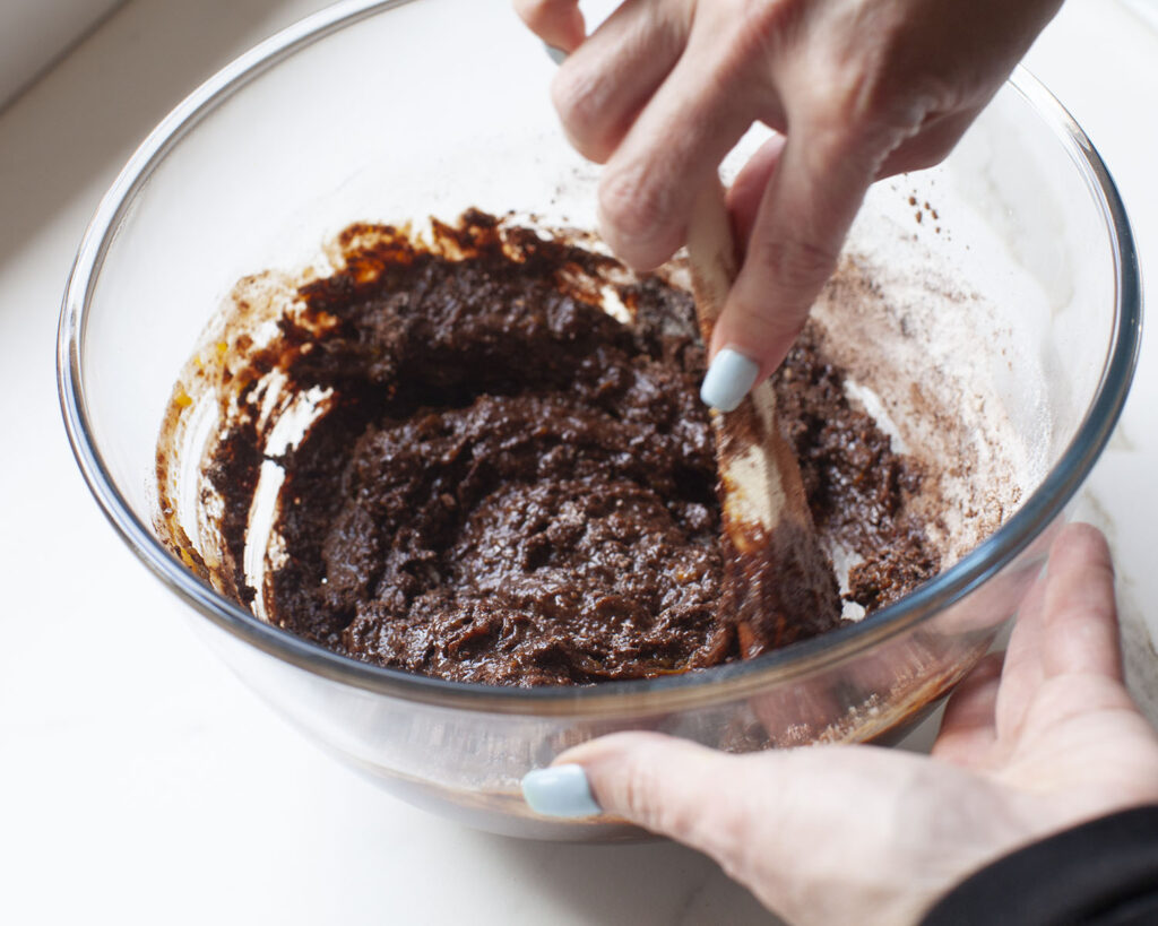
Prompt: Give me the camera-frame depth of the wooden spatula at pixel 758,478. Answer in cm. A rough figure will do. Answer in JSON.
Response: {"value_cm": 33}

